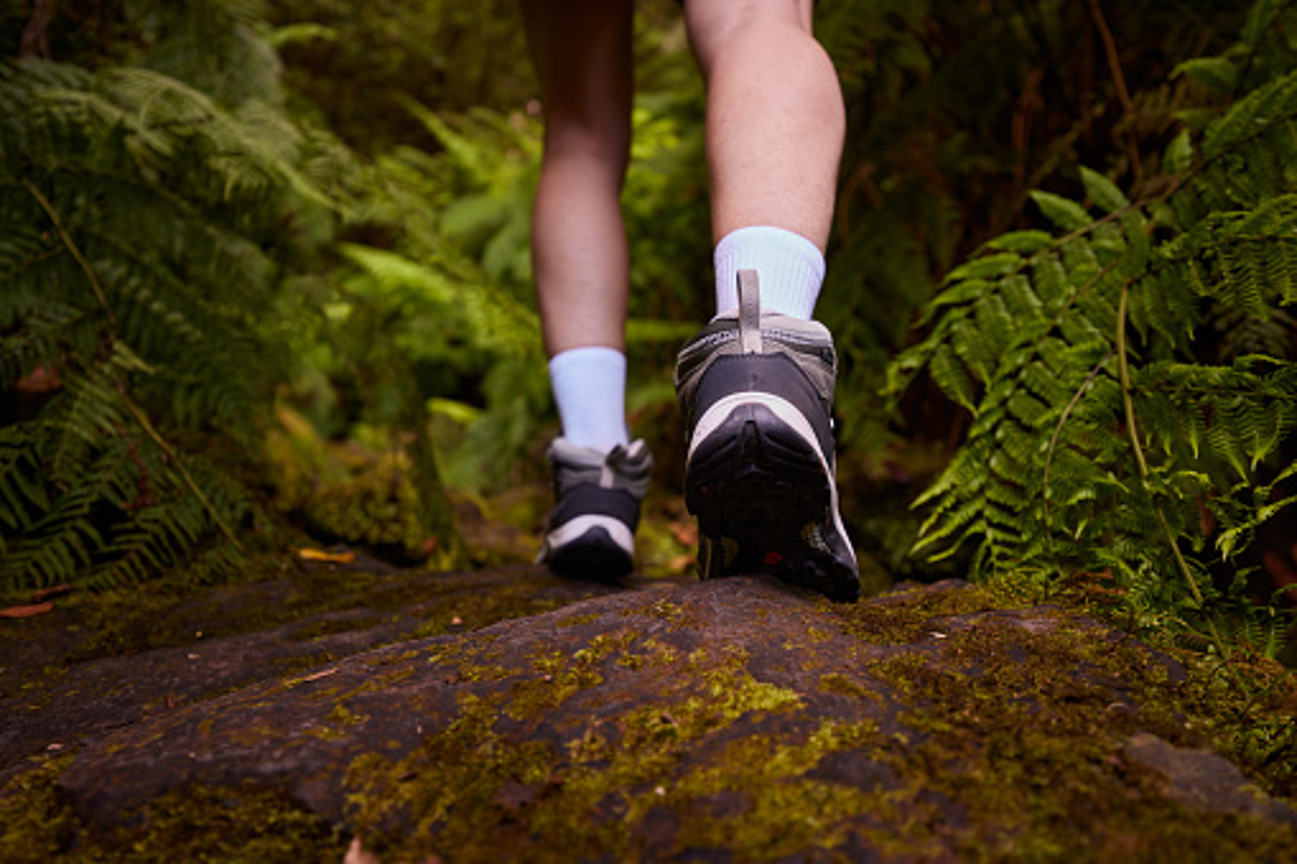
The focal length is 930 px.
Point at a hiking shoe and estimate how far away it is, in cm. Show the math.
Pixel: (765, 449)
Opposite edges: (740, 273), (788, 582)
Apparent size = sqrt((788 - 740)**2 + (582 - 273)**2) = 313 px
Physical size ~ 21.1 cm
Distance from the camera = focal length * physical size / apparent size = 930 * 21.1 / 313 = 62.7 cm
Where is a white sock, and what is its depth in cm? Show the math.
Pixel: (773, 268)
Opposite edges: (717, 258), (821, 281)
Apparent size = sqrt((821 - 717)**2 + (281 - 258)**2) = 107 px
Physical size ~ 7.7 cm
Distance from the camera = focal length * physical size / apparent size = 930 * 7.7 / 107 = 66.9 cm
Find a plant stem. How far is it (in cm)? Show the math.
Pixel: (1142, 470)
Opposite edges: (1122, 286), (1239, 684)
Apparent size = sqrt((1239 - 1122)**2 + (684 - 286)**2) = 415 px
Physical size ~ 30.1 cm
Distance from the camera = focal length * physical size / apparent size = 930 * 30.1 / 415 = 67.5 cm
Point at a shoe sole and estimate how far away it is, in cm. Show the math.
Pixel: (765, 500)
Opposite edges: (724, 406), (839, 600)
Apparent size = sqrt((839 - 724)**2 + (600 - 406)**2) = 226 px
Physical size ~ 15.0 cm
Distance from the camera = focal length * physical size / apparent size = 930 * 15.0 / 226 = 61.7 cm
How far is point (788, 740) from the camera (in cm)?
47.0
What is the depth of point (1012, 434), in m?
0.745
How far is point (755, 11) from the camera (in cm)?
72.7
